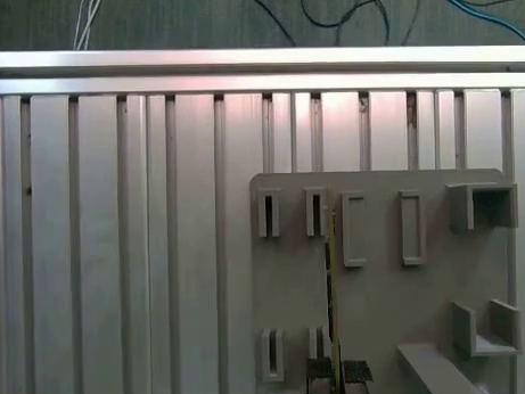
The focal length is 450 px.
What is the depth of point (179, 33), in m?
1.184
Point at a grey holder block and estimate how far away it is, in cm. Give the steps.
Location: (502, 339)
Edge pixels: (452, 331), (519, 326)
Size in the image = sqrt((519 - 452)^2 + (331 - 326)^2) = 67 px
Actual size: about 4.9 cm
Distance from the camera = focal length * actual size / size in the image = 450 * 4.9 / 67 = 32.9 cm
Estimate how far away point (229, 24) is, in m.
1.186
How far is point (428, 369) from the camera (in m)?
0.310
